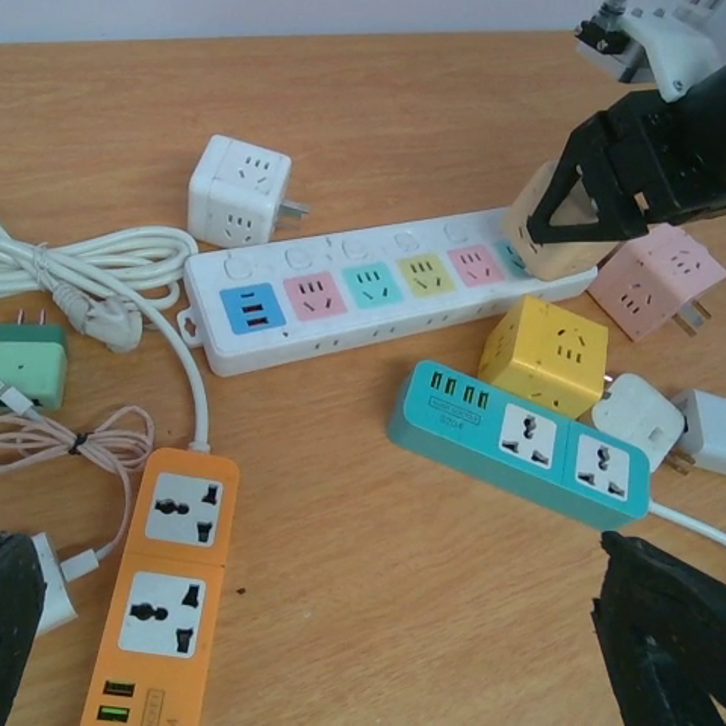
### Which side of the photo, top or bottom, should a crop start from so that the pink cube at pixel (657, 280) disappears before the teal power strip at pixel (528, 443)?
top

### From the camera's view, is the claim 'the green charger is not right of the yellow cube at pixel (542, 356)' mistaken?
no

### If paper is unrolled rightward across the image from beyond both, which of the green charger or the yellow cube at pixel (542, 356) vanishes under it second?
the yellow cube

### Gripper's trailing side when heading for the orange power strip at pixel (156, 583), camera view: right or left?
right

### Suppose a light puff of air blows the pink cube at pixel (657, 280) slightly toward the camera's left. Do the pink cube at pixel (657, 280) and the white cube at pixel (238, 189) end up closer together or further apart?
closer together

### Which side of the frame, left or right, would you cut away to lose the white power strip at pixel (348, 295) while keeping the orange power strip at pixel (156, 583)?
right

